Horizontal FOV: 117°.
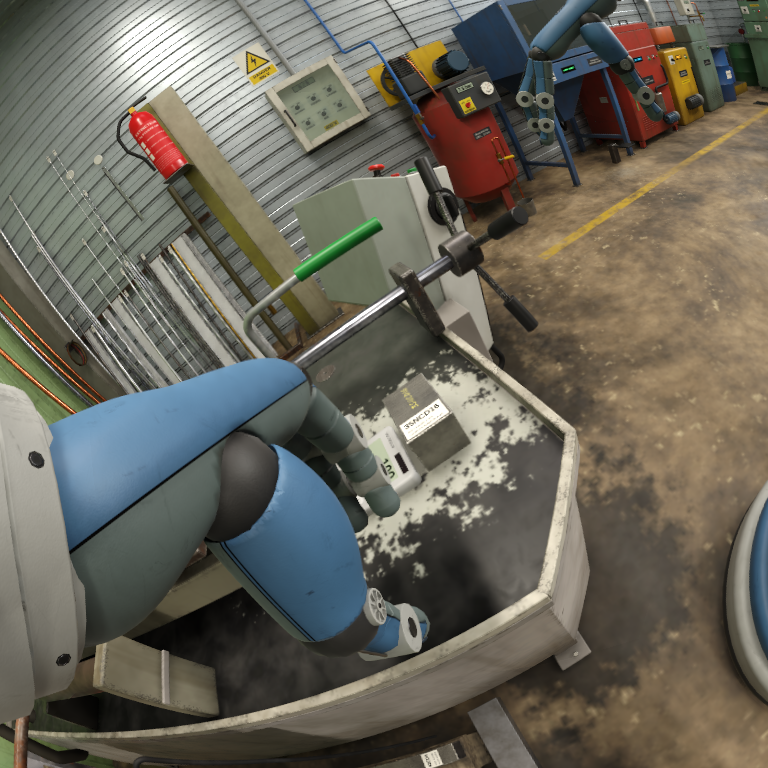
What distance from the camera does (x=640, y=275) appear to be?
4.173ft

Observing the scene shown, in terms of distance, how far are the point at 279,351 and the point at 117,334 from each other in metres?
1.246

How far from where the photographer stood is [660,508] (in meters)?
0.721

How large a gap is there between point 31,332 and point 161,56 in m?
2.079

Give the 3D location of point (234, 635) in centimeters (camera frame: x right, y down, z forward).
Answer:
(-19.2, 32.3, 38.2)

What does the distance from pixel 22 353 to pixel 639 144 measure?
4.924 m

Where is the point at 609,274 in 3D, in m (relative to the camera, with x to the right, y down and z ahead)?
(0.974, -0.473, 1.379)

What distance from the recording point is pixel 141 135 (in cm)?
138.0

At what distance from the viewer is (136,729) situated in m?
0.306

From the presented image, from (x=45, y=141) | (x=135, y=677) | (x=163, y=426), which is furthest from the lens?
(x=45, y=141)

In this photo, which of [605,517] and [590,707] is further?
[605,517]

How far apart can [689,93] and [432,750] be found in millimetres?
4448

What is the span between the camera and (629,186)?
1.779 metres

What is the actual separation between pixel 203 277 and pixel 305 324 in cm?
77.5

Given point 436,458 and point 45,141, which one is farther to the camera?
point 45,141

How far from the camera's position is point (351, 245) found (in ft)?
1.888

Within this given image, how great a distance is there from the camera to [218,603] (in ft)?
1.422

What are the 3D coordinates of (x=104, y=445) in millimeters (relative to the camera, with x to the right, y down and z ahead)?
(-64, 14, 69)

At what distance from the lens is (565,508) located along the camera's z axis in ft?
0.961

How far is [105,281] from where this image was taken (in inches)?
82.99

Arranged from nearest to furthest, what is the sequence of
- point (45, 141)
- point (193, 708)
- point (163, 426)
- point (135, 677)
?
1. point (163, 426)
2. point (135, 677)
3. point (193, 708)
4. point (45, 141)

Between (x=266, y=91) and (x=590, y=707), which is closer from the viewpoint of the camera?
(x=590, y=707)

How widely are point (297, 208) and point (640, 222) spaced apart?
1686mm
